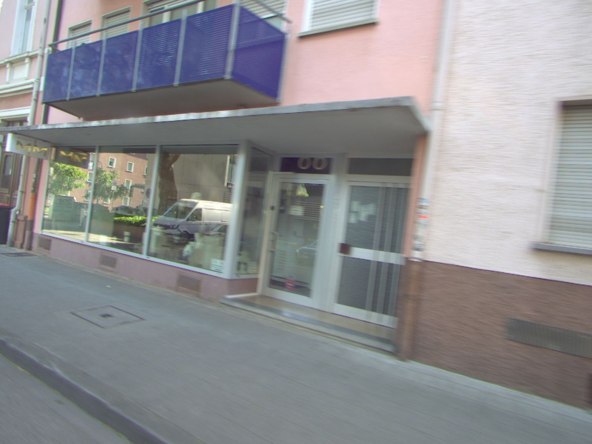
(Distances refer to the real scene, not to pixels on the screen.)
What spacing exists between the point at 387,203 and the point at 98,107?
5806mm

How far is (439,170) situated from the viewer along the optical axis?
14.1 feet

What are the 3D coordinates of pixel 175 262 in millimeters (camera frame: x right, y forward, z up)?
(-2152, 6475, -702)

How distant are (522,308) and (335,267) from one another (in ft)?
8.60

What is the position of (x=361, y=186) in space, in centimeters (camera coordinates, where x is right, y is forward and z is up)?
(100, 562, 52)

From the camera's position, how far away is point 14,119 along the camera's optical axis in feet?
34.1

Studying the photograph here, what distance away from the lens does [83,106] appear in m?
7.25

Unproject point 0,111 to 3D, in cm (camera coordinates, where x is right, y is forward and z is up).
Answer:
(-867, 1074, 311)

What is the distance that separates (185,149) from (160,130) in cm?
129

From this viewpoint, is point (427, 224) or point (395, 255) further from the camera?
point (395, 255)

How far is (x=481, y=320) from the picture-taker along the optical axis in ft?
12.9

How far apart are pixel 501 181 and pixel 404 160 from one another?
1.56 m

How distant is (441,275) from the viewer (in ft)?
13.6

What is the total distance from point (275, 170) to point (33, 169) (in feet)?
23.2

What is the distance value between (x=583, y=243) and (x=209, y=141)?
5260 millimetres

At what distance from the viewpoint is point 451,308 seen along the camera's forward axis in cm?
408

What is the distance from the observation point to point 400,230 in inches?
204

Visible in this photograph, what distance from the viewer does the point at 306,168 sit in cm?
620

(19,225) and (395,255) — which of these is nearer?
(395,255)

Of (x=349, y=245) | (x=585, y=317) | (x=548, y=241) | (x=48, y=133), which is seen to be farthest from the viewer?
(x=48, y=133)

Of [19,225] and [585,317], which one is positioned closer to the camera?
[585,317]

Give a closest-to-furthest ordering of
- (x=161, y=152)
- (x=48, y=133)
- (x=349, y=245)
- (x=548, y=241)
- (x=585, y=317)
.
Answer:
1. (x=585, y=317)
2. (x=548, y=241)
3. (x=349, y=245)
4. (x=161, y=152)
5. (x=48, y=133)

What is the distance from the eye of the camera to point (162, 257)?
746 cm
